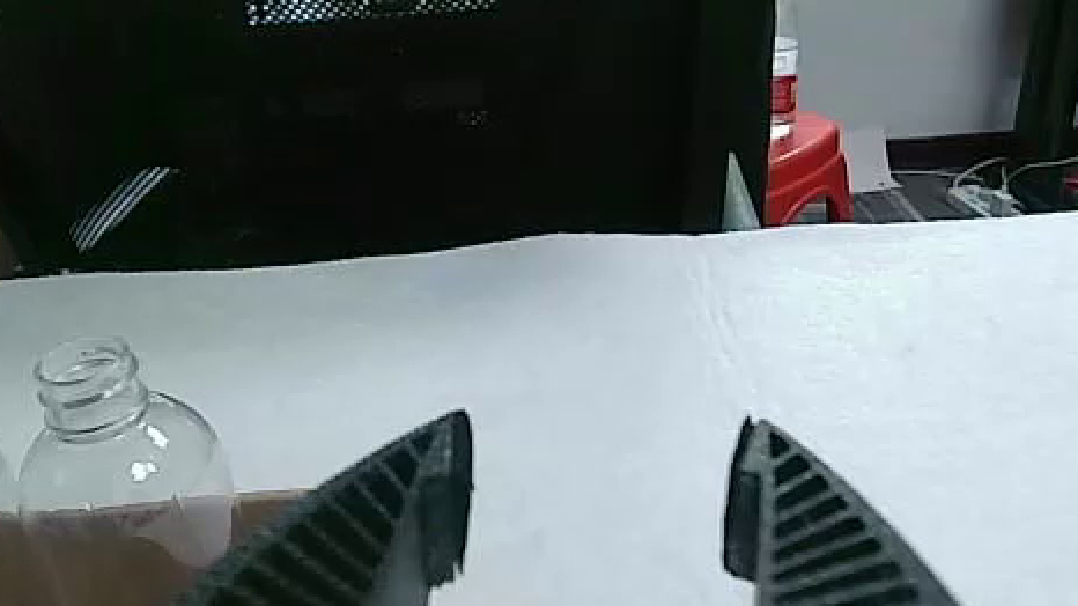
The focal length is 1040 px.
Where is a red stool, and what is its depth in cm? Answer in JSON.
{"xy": [806, 163], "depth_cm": 154.4}
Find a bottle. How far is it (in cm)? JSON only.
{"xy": [128, 484], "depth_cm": 21.9}
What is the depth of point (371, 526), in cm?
11.4
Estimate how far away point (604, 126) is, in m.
0.616
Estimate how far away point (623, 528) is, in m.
0.332
